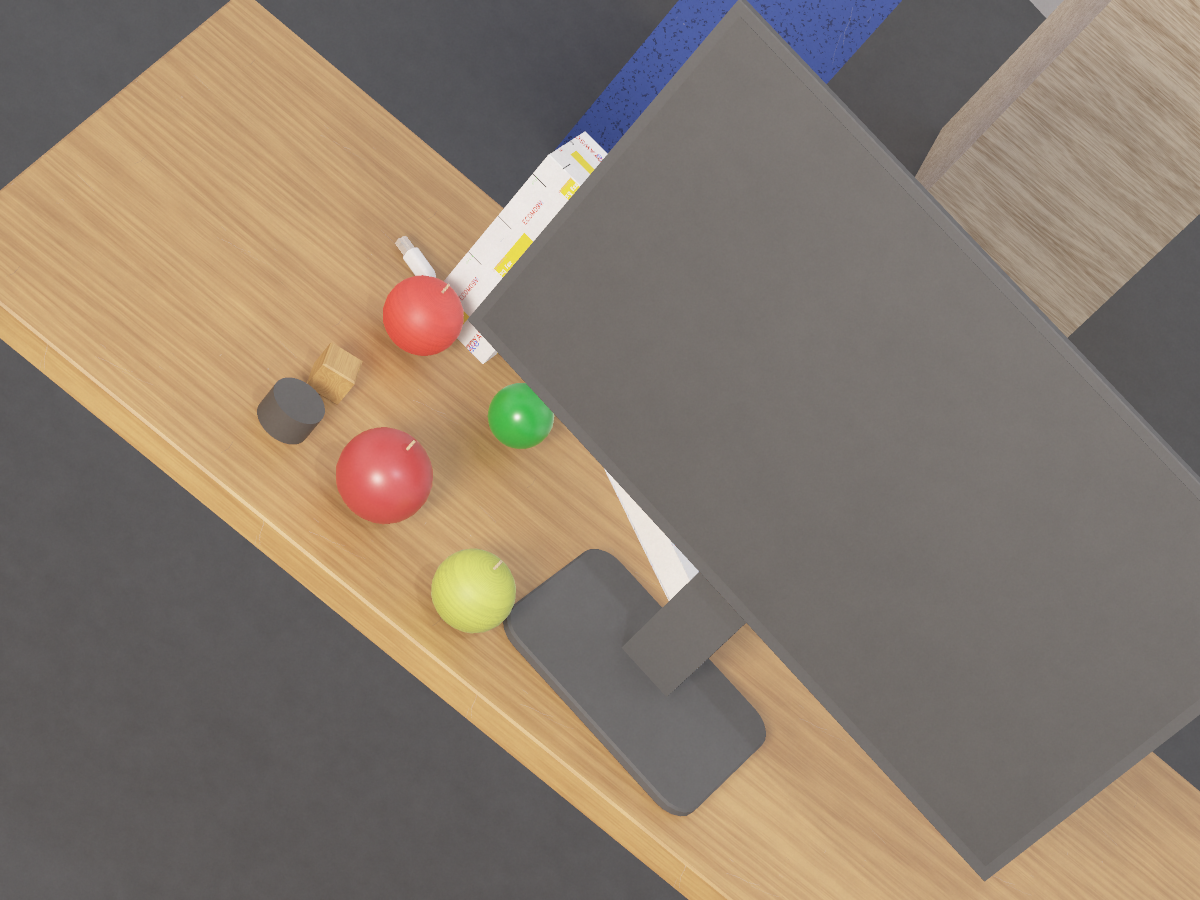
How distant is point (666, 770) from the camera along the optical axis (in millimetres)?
2142

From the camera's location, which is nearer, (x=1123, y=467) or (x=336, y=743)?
(x=1123, y=467)

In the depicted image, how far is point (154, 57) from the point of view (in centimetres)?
349.5

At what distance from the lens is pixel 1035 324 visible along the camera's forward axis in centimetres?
190.6

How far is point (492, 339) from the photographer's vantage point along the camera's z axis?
214.8 centimetres

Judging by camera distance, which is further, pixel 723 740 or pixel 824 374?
pixel 723 740

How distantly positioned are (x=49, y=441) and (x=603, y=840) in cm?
77.6

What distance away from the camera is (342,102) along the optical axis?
246.5 centimetres

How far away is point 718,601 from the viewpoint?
2138mm

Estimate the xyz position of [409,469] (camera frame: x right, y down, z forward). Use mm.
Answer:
(-149, 15, 2094)

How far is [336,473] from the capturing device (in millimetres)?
2112

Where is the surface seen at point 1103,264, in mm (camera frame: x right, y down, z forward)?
(786, -290, 4173)

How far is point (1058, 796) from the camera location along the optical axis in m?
2.031

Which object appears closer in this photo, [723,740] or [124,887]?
[723,740]

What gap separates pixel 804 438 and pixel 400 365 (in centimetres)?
41.2

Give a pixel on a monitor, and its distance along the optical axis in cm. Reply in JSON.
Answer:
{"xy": [844, 469], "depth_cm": 202.6}

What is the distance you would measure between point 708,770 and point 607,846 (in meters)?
0.931

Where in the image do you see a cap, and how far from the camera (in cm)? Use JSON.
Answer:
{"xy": [290, 411], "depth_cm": 211.8}

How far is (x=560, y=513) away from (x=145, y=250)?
413 millimetres
